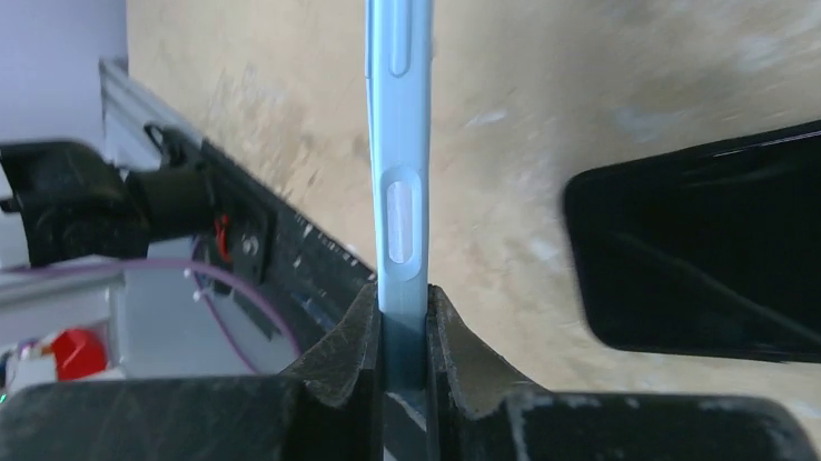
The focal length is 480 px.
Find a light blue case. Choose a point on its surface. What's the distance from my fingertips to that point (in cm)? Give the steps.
Where the fingertips would meet: at (404, 323), depth ~ 14.8 cm
Light blue case: at (393, 102), depth ~ 9.7 cm
Ahead = object depth - fingertip depth = 9.7 - 14.8 = -5.1 cm
Right of the fingertips ~ -0.2 cm
Down from the fingertips ~ -5.3 cm
Distance = sqrt(ahead**2 + right**2 + down**2) = sqrt((-5.1)**2 + (-0.2)**2 + (-5.3)**2) = 7.4 cm
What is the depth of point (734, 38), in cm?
15.8
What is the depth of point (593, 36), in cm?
18.9
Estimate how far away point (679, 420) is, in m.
0.032
